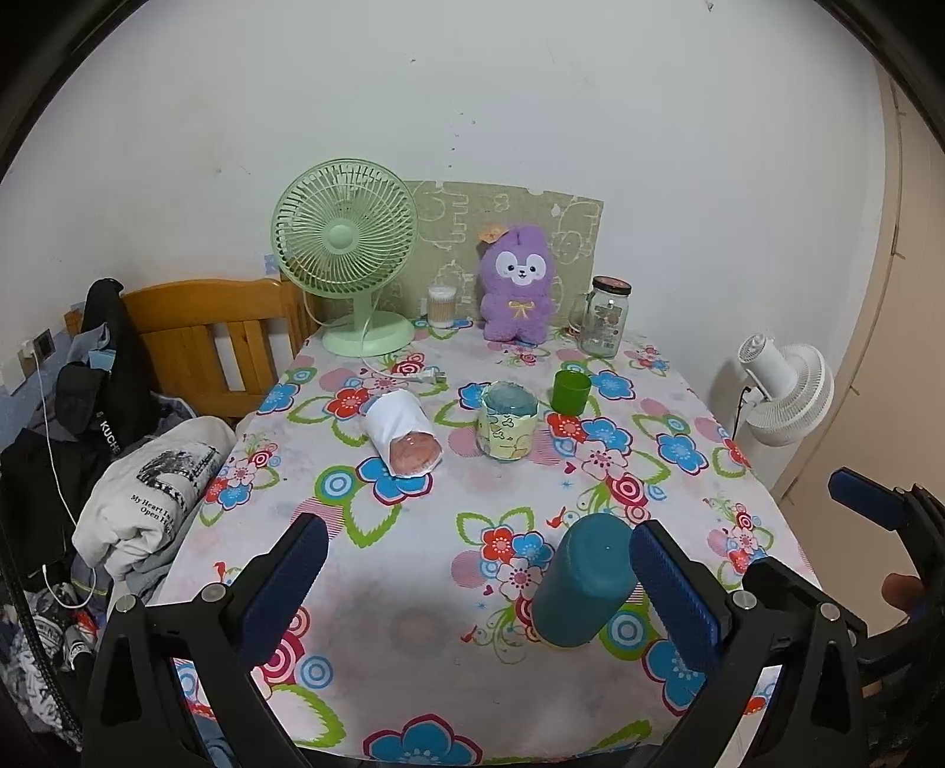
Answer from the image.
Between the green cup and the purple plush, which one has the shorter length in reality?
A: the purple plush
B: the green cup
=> B
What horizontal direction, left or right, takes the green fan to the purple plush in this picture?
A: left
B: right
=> B
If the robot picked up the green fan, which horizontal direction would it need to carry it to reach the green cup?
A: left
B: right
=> B
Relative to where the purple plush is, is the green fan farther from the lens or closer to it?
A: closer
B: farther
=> A
